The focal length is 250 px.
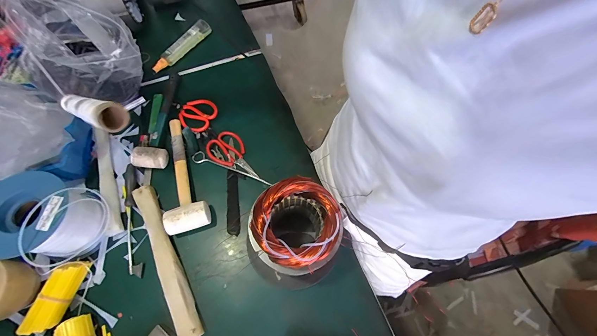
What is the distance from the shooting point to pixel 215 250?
0.545 meters

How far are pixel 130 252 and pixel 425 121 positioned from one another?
1.996ft

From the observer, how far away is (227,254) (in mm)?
545

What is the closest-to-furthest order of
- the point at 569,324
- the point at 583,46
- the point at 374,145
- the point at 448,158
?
the point at 583,46
the point at 448,158
the point at 374,145
the point at 569,324

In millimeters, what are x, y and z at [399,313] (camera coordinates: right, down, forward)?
(442, 637, 1109)

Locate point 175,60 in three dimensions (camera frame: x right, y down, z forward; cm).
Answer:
(-35.4, -30.9, 72.9)

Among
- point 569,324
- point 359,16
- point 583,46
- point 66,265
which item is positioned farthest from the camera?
point 569,324

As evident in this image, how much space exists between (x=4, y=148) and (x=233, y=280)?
49.6 cm

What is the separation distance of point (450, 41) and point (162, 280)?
58.0 centimetres

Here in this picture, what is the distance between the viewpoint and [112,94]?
1.932 ft

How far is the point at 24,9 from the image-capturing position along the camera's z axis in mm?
471

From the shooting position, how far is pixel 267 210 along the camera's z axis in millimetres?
407

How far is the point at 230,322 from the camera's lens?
50.1 cm

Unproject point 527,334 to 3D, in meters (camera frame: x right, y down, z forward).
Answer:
(0.953, 0.692, 1.057)

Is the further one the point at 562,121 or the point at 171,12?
the point at 171,12

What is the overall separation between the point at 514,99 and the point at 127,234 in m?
0.669

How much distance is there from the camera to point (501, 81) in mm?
153

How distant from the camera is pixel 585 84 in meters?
0.127

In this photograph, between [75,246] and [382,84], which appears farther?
[75,246]

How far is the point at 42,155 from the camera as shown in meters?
0.526

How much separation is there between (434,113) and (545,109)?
61 mm

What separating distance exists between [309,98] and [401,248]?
4.255 feet
